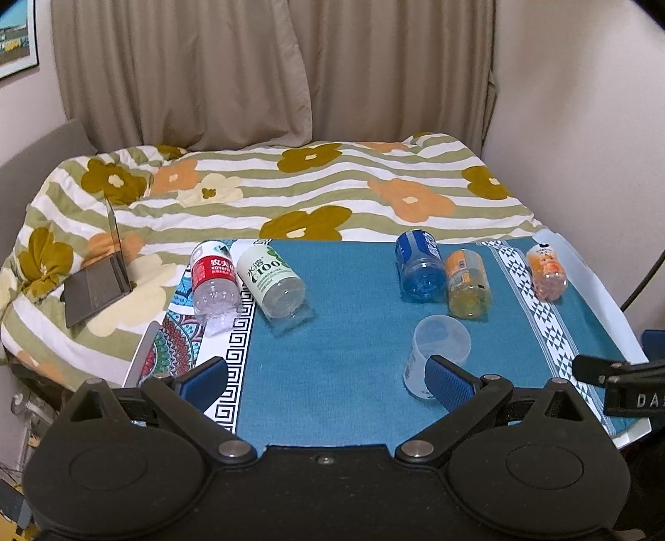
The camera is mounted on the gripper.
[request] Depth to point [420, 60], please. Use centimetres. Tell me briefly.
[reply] About 116.8 cm from the camera.
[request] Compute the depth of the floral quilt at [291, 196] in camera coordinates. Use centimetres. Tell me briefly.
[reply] Somewhere near 98.8 cm.
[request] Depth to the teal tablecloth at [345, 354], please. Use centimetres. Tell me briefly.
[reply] Depth: 35.6 cm.
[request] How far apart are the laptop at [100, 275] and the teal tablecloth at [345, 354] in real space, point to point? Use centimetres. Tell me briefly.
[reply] Around 78.6 cm, point to point.
